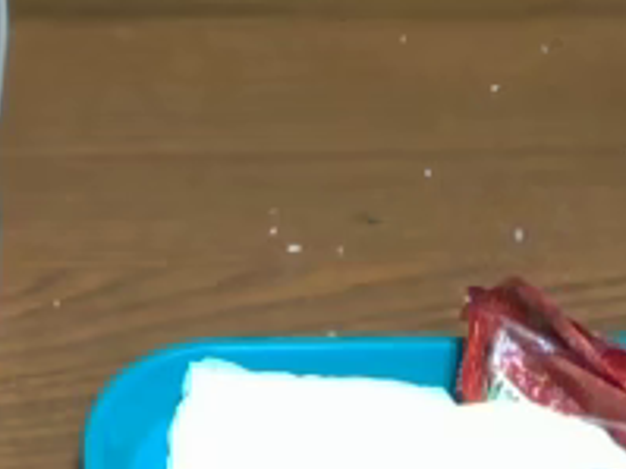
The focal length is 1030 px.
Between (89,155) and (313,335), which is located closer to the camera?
(313,335)

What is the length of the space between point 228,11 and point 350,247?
0.24 metres

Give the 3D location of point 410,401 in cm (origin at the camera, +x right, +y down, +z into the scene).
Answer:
(2.8, 5.1, 33.9)

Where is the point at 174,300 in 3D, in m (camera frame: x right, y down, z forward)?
(-0.053, 0.025, 0.390)

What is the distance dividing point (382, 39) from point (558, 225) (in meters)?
0.19

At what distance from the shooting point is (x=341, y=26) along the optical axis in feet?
2.05

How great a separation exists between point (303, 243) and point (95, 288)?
0.09 metres

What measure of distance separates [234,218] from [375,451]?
5.79 inches

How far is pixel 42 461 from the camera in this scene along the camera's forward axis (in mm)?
314

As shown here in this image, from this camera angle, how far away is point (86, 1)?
595 mm

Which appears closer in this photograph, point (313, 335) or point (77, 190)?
point (313, 335)

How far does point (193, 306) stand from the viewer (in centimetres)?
38.8

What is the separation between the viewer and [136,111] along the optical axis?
1.675 feet

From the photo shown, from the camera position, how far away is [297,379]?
0.34 metres

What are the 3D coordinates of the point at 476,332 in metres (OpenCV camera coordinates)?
(0.050, 0.031, 0.352)

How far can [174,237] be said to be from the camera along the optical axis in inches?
16.67

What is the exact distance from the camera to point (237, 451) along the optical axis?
1.028ft

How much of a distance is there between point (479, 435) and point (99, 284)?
14.7cm

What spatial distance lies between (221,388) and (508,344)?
3.60 inches

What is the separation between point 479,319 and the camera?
1.157ft
